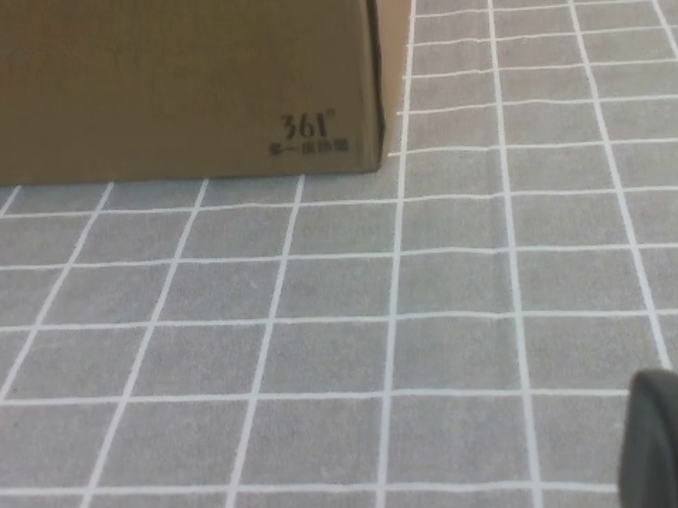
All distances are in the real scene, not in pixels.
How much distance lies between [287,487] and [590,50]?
12.47 inches

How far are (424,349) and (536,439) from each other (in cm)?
5.5

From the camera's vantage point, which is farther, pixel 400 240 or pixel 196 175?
pixel 196 175

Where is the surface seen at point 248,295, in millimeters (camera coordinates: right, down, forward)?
(-37, 17, 347)

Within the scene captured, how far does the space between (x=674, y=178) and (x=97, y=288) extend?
254mm

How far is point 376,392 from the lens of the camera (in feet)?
0.98

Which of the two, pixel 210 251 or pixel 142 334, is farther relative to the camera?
pixel 210 251

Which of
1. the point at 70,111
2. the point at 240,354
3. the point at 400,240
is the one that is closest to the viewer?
the point at 240,354

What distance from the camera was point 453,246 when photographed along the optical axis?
0.36 metres

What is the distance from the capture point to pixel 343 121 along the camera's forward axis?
387mm

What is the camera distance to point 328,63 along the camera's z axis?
369 millimetres

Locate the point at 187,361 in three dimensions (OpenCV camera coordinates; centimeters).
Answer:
(-5.7, 4.0, 32.2)

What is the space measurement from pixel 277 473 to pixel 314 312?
0.248 ft

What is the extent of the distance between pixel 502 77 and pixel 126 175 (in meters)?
0.20

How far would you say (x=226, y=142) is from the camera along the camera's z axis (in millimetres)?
402

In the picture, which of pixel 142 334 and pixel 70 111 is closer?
pixel 142 334

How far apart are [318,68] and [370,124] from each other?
3.6 centimetres

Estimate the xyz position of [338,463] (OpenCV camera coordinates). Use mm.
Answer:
(0, 68, 276)

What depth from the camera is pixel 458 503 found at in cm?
25.9

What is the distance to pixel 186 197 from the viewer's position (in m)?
0.41

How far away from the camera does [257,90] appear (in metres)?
0.38

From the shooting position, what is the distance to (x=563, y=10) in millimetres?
517

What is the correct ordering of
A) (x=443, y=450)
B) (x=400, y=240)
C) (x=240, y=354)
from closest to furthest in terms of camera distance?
1. (x=443, y=450)
2. (x=240, y=354)
3. (x=400, y=240)
